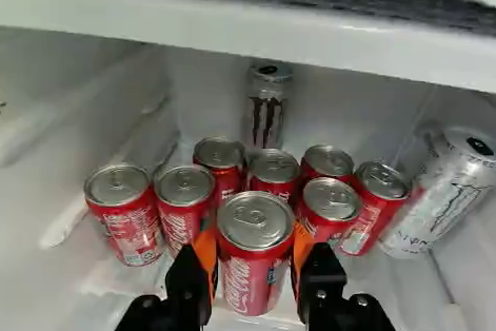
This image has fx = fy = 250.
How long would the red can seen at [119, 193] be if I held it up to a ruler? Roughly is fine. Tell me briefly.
Probably 107mm.
